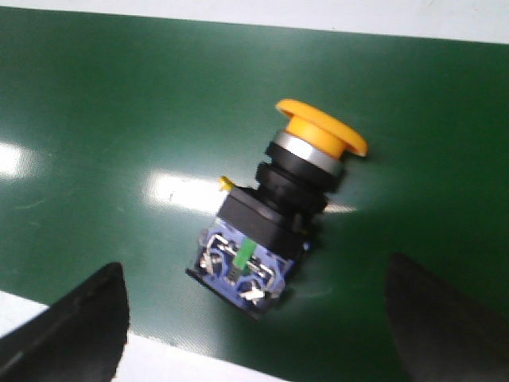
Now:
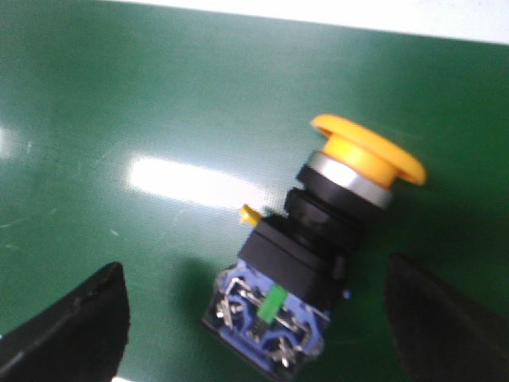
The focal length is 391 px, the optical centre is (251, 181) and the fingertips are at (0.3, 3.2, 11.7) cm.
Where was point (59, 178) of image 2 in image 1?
[74, 165]
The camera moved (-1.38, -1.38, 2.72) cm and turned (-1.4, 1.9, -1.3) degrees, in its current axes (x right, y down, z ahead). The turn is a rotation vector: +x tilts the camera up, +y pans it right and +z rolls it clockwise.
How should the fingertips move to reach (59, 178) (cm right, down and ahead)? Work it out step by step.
In image 1: (74, 165)
Lens distortion: small
With the camera's turn undone = (74, 165) rotated by (1.4, -1.9, 1.3) degrees = (58, 151)
Parallax in y = 151 - 178 = -27 px
Pixels from centre = 151 - 181 = -30 px
Depth = (focal length * move down - pixels from centre * move ahead) / parallax = (391 * (-1.38) - (-30) * 2.72) / (-27) = (-539.58 - (-81.6)) / (-27) = -457.98 / (-27) = 17.0 cm
Right of the camera = (x - centre x) * depth / focal length = (59 - 251) * 17.0 / 391 = -8.3 cm
Down from the camera = (y - centre y) * depth / focal length = (178 - 181) * 17.0 / 391 = -0.1 cm
From the fingertips = (right, down, depth) - fingertips = (-8.3, -0.1, 17.0) - (0.3, 3.2, 11.7) = (-8.6, -3.3, 5.3) cm
Would the fingertips close on that exact spot? no
